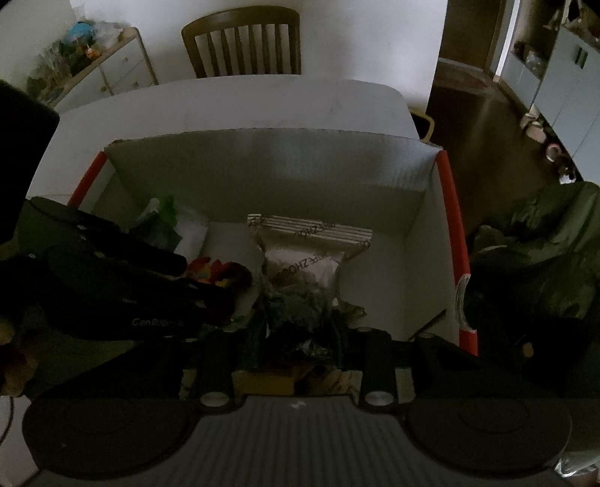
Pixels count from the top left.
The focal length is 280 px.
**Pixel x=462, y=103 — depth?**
1.582 meters

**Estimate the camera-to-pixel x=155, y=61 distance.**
0.941 meters

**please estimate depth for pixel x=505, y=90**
1.662 meters

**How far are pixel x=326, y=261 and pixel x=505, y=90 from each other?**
2.759 meters

